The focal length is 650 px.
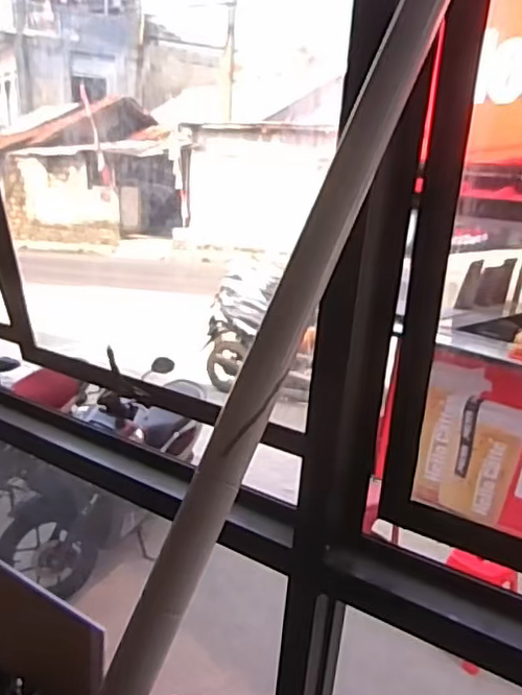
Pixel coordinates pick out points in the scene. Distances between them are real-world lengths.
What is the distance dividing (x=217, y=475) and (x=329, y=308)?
44.7 cm

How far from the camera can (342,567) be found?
78.7 centimetres

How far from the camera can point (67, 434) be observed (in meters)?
1.269

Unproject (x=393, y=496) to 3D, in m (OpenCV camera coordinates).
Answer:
(0.169, 0.196, 0.824)

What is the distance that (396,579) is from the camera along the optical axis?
30.26 inches

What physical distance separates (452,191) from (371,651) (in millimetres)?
2317

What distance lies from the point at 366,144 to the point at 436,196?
43.0 cm

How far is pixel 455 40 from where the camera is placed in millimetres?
681

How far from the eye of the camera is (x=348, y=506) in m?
0.781

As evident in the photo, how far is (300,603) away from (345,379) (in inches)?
12.14

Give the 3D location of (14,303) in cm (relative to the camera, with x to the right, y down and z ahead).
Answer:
(-54.5, -9.0, 141.4)

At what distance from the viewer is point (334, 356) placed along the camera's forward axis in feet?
2.388

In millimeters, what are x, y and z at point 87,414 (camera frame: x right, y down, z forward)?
(-792, 318, 2869)

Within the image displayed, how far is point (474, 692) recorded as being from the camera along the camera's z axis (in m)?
2.408

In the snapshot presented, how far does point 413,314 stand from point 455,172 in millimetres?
153

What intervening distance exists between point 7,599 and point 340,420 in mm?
1114

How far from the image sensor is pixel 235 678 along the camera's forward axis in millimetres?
2391

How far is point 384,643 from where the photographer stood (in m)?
2.556
